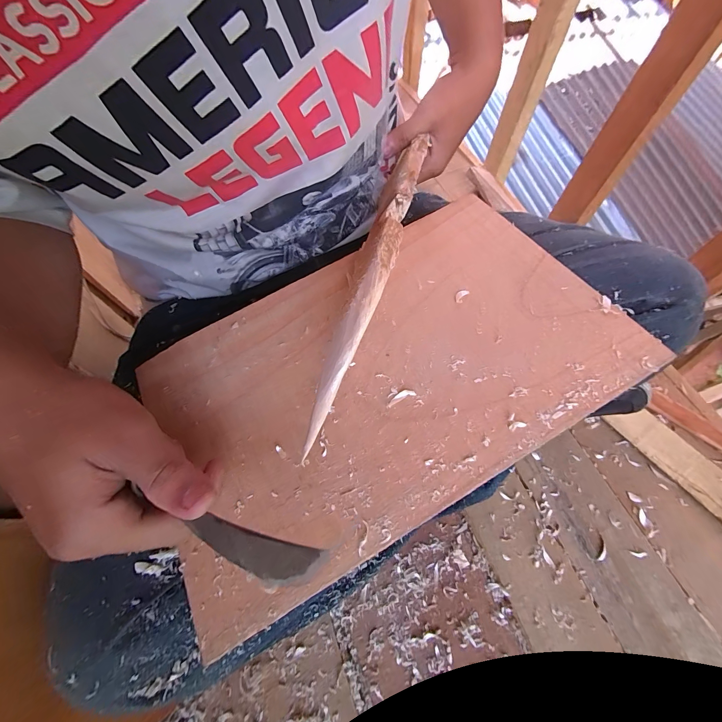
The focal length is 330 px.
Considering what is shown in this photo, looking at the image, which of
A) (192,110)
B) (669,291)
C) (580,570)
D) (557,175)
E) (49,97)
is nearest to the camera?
(49,97)

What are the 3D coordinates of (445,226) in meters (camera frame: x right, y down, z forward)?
(0.075, -0.119, 0.289)

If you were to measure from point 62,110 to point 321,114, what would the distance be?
0.456 ft

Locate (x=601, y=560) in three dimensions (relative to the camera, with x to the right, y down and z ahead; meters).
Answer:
(0.270, 0.224, 0.367)

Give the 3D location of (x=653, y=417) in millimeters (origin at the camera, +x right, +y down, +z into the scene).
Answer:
(381, 73, 424)

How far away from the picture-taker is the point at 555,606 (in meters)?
0.346

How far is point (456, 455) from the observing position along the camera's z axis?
7.85 inches

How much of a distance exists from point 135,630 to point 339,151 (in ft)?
1.077

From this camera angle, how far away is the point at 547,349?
0.738 ft

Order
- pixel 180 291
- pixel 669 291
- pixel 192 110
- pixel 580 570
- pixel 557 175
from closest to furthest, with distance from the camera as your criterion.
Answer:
pixel 192 110
pixel 669 291
pixel 180 291
pixel 580 570
pixel 557 175

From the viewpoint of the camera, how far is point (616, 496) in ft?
1.293

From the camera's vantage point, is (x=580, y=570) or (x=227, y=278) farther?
(x=580, y=570)

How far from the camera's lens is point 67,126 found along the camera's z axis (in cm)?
16.3

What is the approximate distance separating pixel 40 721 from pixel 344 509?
0.245 metres

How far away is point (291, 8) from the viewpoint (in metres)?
0.166

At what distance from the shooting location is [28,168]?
0.177 metres

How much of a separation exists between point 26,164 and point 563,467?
548 mm

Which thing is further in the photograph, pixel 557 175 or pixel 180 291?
pixel 557 175

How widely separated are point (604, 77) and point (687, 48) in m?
2.408

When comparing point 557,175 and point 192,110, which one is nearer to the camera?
point 192,110

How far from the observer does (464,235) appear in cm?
28.3

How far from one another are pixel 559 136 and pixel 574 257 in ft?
7.023

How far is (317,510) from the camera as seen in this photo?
193 mm
